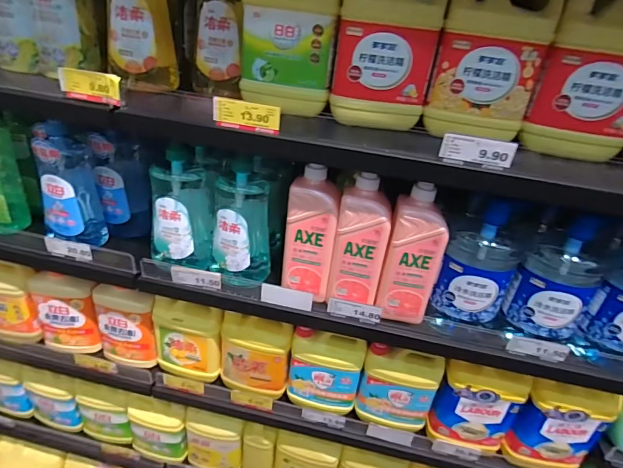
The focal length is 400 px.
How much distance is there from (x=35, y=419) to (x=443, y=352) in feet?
3.457

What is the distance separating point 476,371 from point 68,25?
0.903 meters

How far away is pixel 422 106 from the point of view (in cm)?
61.7

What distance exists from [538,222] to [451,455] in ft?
1.595

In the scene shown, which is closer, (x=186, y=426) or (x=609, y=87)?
(x=609, y=87)

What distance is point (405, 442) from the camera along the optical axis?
0.799 m

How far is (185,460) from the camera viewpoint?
0.994m

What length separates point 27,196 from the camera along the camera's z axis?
0.782m

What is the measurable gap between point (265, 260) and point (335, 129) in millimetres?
270

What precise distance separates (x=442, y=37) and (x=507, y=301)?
0.427 metres

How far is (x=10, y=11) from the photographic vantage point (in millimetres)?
645

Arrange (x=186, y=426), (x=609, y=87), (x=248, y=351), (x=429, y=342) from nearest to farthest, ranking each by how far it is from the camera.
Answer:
(x=609, y=87)
(x=429, y=342)
(x=248, y=351)
(x=186, y=426)

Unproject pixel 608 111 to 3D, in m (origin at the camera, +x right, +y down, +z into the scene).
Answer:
(0.410, -0.169, 0.547)

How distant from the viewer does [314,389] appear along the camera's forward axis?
802 millimetres

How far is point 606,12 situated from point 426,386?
25.47 inches

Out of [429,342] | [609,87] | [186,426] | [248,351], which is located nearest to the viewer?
[609,87]

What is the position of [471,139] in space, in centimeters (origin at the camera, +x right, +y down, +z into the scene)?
(20.7, -12.1, 51.2)

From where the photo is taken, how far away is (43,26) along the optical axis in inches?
25.59

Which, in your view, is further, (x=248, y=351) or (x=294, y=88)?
(x=248, y=351)

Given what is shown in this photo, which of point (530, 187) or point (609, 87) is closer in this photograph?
point (609, 87)

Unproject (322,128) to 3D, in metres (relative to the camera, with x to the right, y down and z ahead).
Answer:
(0.019, -0.174, 0.654)

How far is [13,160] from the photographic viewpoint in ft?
2.429

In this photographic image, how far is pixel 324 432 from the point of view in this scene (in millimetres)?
854
